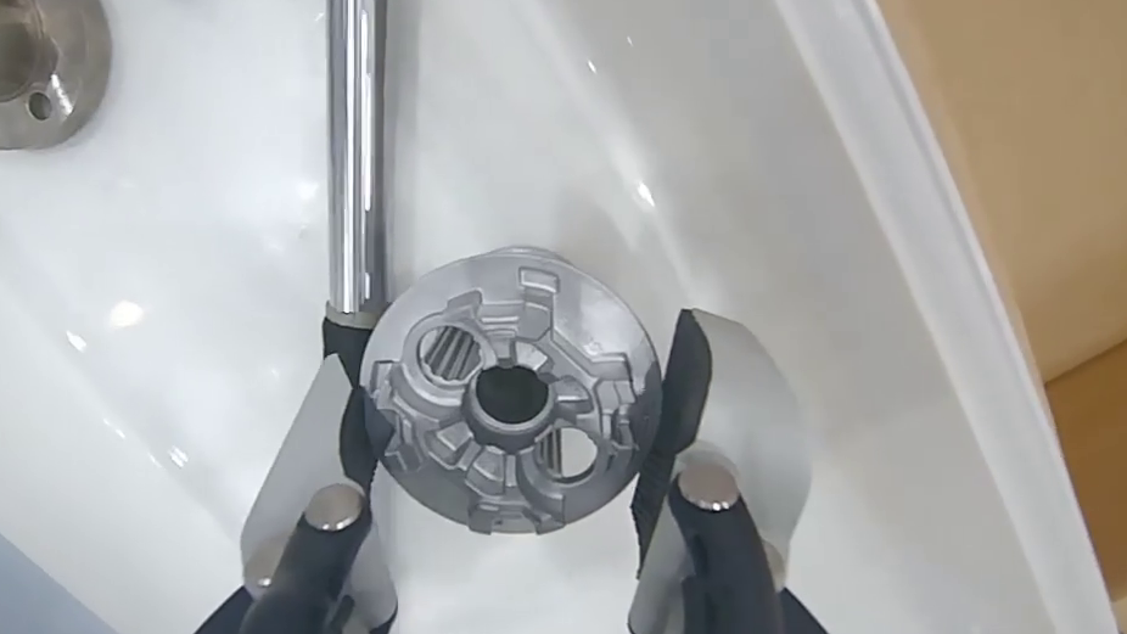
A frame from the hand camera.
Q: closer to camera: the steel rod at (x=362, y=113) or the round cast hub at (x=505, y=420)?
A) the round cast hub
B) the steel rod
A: A
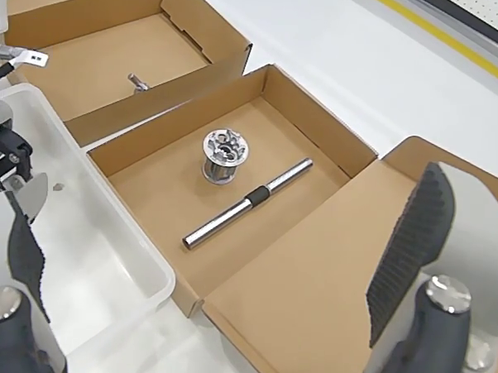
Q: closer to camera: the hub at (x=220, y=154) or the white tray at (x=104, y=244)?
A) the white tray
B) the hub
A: A
